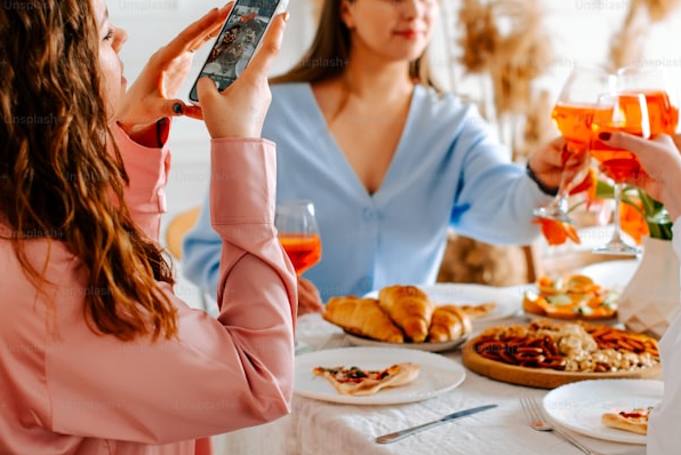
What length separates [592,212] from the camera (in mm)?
3366

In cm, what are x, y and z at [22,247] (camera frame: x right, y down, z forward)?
(-33, 2, 111)

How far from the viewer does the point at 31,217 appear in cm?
111

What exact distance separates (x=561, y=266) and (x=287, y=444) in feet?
4.34

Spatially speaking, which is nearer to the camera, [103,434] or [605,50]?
[103,434]

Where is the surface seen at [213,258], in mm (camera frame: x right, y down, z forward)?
(-286, 70, 2364)

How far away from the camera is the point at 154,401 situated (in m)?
1.15

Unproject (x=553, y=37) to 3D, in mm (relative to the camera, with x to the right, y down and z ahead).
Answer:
(861, -768, 4165)

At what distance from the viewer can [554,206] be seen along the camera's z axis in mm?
1927

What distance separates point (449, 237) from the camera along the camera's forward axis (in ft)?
13.1

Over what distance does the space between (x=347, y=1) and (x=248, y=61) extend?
1.47m

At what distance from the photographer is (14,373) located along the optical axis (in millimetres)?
1143

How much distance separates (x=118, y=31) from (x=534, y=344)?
2.68 feet

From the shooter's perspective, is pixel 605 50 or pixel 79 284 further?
pixel 605 50

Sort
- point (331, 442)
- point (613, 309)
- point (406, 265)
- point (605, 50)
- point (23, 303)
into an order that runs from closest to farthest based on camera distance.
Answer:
point (23, 303) < point (331, 442) < point (613, 309) < point (406, 265) < point (605, 50)

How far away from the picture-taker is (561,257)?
2756 millimetres

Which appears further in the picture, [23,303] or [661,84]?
[661,84]

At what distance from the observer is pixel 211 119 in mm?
1233

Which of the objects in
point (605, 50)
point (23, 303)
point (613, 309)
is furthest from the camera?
point (605, 50)

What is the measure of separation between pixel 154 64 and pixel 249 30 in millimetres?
312

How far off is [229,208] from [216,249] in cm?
116

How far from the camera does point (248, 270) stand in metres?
1.22

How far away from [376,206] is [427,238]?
17 cm
